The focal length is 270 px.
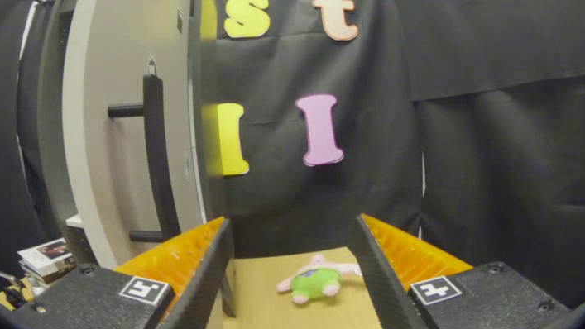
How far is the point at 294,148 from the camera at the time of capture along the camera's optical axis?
1.066 metres

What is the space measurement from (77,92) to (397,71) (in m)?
1.159

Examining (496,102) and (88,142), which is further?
(496,102)

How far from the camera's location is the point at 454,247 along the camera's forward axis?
956 mm

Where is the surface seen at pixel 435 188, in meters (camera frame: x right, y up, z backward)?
(0.622, -0.146, -1.042)

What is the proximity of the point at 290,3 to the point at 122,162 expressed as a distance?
114.2 centimetres

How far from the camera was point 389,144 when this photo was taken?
1.085 m

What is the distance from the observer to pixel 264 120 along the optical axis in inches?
40.96

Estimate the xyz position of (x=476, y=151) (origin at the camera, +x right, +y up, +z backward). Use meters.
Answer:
(0.663, 0.020, -0.796)

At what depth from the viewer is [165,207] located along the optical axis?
15.4 centimetres

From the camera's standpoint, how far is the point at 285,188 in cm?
109.3

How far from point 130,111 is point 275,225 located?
1.035m

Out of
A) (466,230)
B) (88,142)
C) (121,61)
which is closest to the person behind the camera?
(88,142)

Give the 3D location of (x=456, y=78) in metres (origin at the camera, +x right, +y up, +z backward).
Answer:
(0.609, 0.331, -0.791)

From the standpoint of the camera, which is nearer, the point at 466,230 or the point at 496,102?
the point at 496,102

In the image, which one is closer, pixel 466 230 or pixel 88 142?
pixel 88 142

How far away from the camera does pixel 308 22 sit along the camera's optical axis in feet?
3.213

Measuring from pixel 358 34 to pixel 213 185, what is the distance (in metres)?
0.936

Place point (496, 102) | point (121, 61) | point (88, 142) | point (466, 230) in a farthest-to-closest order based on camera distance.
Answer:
point (466, 230)
point (496, 102)
point (121, 61)
point (88, 142)

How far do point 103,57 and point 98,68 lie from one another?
11mm

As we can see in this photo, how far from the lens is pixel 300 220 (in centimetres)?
113.0

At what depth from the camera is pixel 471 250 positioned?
859 millimetres

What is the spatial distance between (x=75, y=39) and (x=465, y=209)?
1.169 metres
